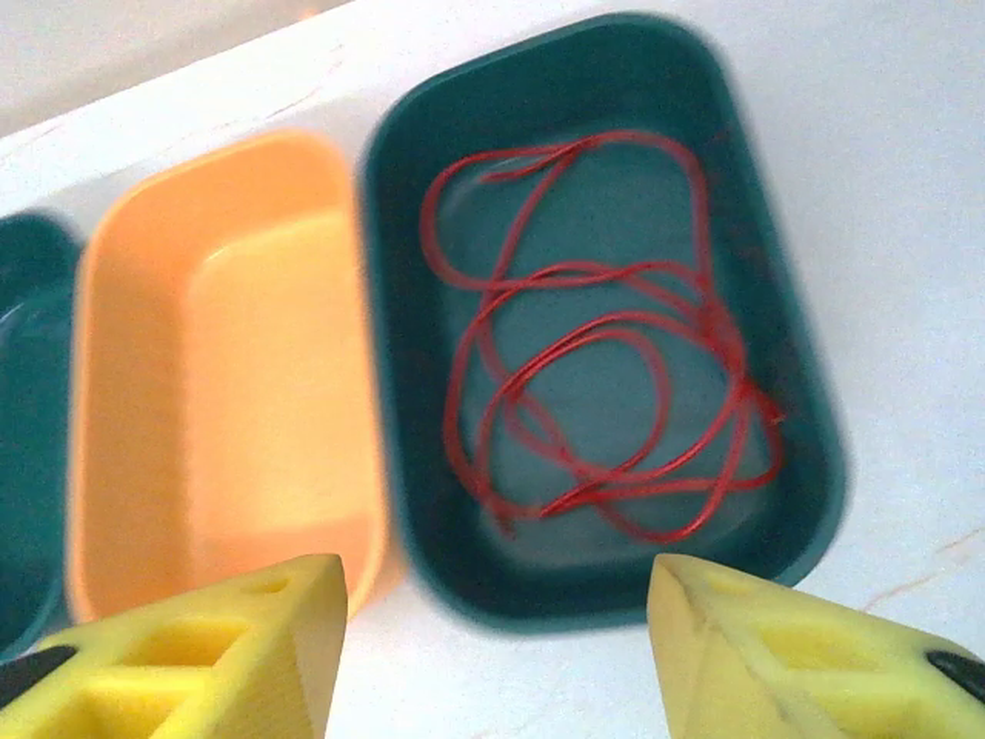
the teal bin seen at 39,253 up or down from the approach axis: down
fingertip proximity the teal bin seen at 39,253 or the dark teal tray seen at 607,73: the dark teal tray
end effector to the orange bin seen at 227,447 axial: 215 millimetres
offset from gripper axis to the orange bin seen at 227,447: left 152 millimetres / down 121 millimetres
